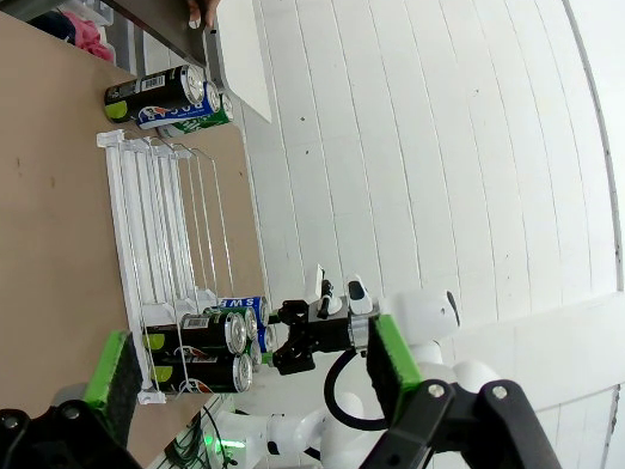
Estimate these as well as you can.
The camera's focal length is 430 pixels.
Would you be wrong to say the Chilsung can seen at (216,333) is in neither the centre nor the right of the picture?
no
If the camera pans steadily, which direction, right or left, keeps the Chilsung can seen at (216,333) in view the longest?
left
